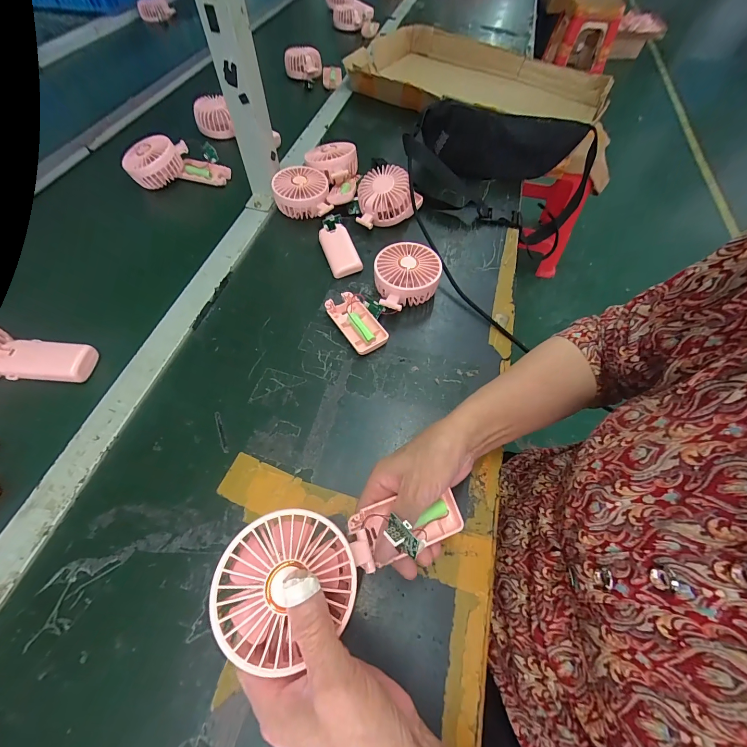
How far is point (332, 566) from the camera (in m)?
0.222
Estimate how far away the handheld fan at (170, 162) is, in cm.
56.3
